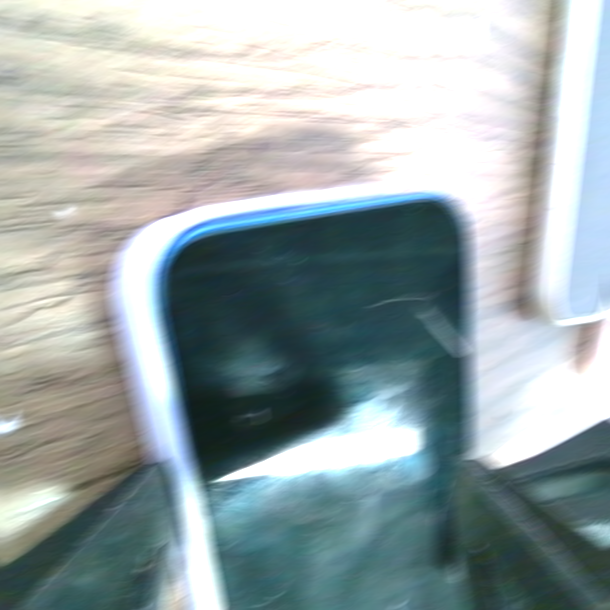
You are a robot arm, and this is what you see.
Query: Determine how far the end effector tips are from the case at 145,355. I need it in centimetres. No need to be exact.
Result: 4 centimeters
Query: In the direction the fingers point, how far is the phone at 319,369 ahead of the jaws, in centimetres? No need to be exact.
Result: 1 centimeter
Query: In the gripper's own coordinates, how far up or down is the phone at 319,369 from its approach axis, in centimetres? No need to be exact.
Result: up by 2 centimeters
